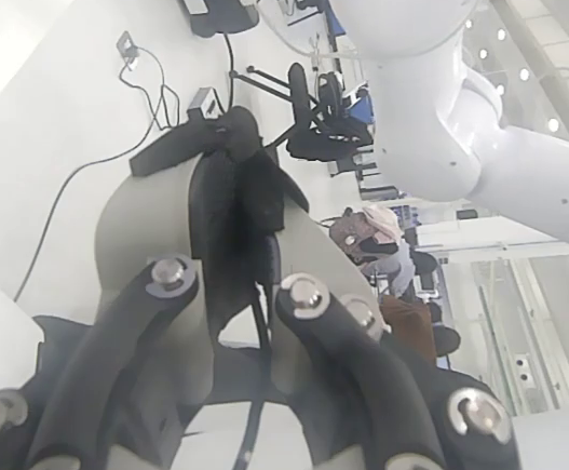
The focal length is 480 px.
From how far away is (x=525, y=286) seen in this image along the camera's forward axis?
5.056 metres

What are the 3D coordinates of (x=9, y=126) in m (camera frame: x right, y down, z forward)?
(-0.728, -0.291, 1.185)

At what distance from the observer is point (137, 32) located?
181.5cm

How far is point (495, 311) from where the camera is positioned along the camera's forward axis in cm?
510.0

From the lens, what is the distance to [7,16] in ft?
1.049

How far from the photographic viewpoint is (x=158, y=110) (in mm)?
1932

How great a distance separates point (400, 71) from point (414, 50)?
30mm

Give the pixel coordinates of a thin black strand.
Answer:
(248, 440)

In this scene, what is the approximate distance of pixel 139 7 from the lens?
6.042ft

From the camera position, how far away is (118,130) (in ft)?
5.405

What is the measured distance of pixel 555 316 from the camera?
502.3cm

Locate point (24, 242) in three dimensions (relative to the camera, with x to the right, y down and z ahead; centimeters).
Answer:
(-68.7, 1.0, 122.6)
